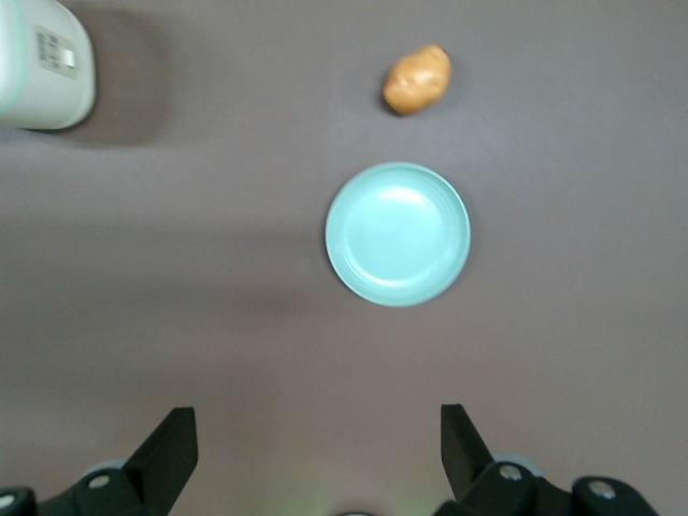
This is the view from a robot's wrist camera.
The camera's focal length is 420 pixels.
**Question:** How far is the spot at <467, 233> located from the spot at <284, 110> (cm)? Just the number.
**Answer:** 30.4

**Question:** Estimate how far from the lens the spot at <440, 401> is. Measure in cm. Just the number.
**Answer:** 64.4

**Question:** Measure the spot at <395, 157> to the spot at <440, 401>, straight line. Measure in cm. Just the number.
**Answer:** 37.8

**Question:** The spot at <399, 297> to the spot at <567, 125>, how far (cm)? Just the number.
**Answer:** 33.1

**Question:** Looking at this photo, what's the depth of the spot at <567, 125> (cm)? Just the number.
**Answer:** 56.3

